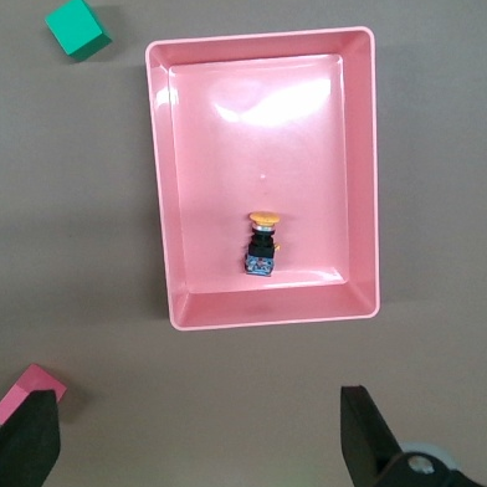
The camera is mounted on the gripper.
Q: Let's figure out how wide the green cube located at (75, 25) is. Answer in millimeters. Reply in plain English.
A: To grasp the green cube located at (75, 25), the gripper must open about 51 millimeters.
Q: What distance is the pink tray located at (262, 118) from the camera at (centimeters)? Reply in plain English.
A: Relative to the camera, the pink tray located at (262, 118) sits at a depth of 60.9 centimeters.
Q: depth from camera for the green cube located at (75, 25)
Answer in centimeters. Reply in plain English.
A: The camera is separated from the green cube located at (75, 25) by 54.4 centimeters.
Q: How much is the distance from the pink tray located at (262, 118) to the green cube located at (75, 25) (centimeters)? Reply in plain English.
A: The actual distance between the pink tray located at (262, 118) and the green cube located at (75, 25) is close to 24.5 centimeters.
